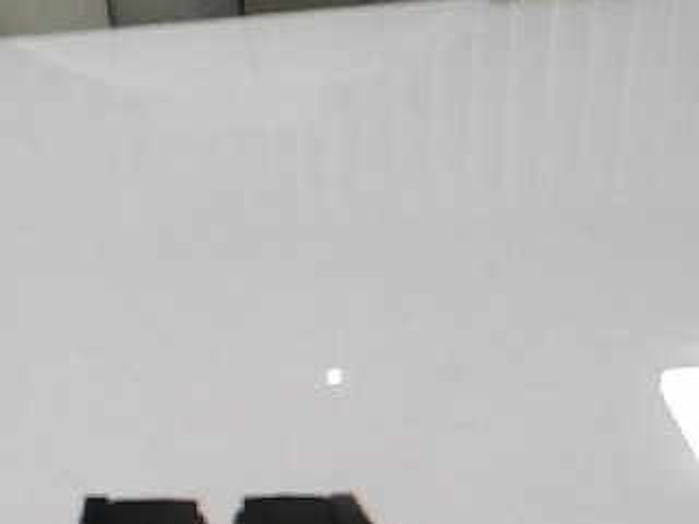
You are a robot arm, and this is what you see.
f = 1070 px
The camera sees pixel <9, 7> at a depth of 93.9 centimeters.
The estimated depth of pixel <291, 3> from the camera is 103.2 centimeters.
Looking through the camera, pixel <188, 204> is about 56.6 centimeters away.
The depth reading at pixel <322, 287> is 48.7 centimeters.
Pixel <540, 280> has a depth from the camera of 48.7 centimeters.
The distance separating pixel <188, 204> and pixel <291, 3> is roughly 51.4 centimeters.
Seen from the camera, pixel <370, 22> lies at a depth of 83.5 centimeters.
